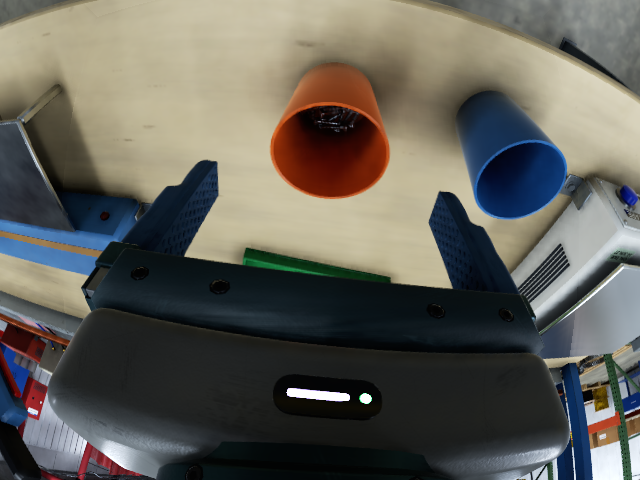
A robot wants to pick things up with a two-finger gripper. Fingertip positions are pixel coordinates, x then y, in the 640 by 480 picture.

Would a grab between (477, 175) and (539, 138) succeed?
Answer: No

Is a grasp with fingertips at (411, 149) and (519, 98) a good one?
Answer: No

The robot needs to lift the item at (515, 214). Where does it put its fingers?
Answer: [[460, 184], [556, 129]]

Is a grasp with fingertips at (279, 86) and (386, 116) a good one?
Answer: Yes

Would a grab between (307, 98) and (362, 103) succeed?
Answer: No

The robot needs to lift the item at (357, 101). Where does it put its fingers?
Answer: [[278, 96], [390, 107]]

